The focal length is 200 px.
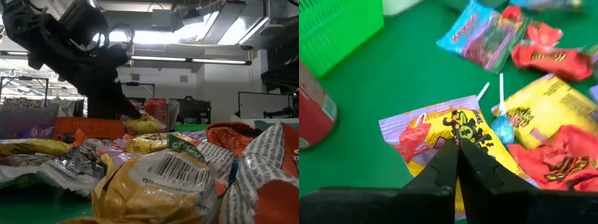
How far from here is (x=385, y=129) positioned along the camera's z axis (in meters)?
0.112

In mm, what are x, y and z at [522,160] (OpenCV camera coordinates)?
(51, 34, 146)

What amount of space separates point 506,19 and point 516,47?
3.9 cm

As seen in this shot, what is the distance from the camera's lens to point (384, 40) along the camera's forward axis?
0.899 ft

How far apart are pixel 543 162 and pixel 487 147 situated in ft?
0.184

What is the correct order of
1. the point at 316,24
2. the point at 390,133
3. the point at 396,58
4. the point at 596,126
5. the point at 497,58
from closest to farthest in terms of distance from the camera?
the point at 390,133
the point at 596,126
the point at 497,58
the point at 396,58
the point at 316,24

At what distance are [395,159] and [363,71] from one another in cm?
12.8

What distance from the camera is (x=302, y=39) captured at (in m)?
0.190

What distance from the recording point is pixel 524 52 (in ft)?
0.732

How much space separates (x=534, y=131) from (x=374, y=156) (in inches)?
5.43

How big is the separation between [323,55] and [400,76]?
9.4 centimetres

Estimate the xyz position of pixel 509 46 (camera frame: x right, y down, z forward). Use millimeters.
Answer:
(67, -72, 228)

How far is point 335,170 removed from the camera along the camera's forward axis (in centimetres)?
16.7

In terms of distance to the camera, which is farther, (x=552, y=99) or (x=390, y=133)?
(x=552, y=99)

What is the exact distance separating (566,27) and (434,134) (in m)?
0.251

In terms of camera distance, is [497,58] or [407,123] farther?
[497,58]

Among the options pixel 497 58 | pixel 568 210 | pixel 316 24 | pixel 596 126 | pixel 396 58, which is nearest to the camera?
pixel 568 210

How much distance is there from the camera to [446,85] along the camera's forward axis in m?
0.220

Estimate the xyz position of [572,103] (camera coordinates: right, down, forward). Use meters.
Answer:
(0.109, -0.007, 0.187)

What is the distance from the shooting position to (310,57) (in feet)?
0.684

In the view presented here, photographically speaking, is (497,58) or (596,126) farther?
(497,58)

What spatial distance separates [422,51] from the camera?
0.255 meters

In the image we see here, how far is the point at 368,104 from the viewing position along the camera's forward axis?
20.8 cm
